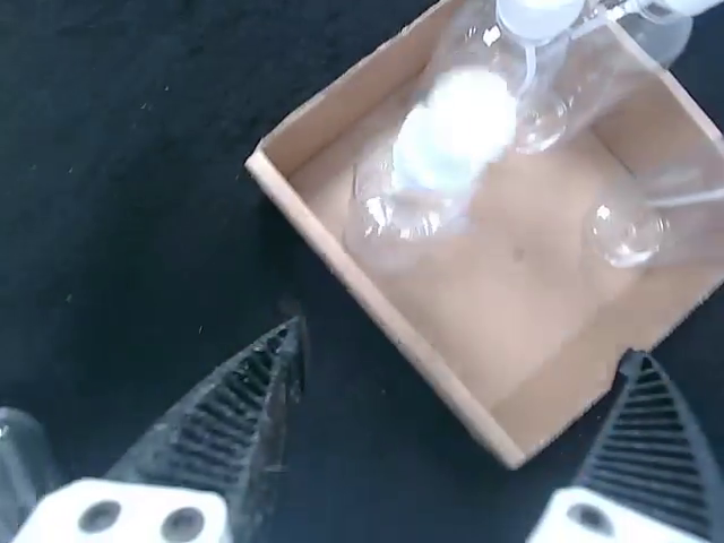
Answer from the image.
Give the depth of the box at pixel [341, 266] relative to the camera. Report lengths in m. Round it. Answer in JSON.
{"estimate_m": 0.19}
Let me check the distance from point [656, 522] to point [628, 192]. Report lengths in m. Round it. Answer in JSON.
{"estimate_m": 0.21}
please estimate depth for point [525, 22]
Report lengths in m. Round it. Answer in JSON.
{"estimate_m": 0.15}
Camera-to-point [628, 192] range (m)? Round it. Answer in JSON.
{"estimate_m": 0.25}
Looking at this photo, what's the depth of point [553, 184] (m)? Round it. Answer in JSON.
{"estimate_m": 0.25}
